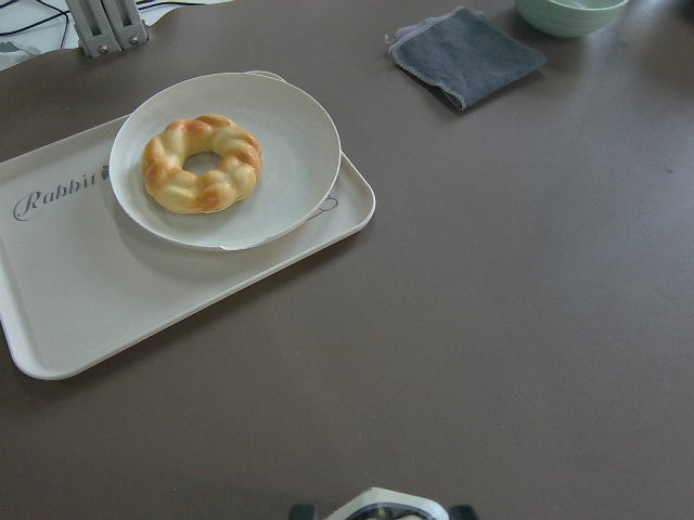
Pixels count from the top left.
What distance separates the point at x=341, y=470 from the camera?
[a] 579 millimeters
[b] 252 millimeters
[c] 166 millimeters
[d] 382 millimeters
[d]
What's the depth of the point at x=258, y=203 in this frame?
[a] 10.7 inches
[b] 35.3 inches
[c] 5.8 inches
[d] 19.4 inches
[d]
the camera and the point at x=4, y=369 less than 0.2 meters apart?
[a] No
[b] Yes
[a]
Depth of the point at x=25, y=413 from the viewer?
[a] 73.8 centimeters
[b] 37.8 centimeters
[b]
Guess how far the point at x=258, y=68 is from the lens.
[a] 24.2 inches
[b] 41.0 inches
[a]
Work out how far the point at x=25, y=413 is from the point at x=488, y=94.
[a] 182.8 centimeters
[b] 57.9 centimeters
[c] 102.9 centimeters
[b]
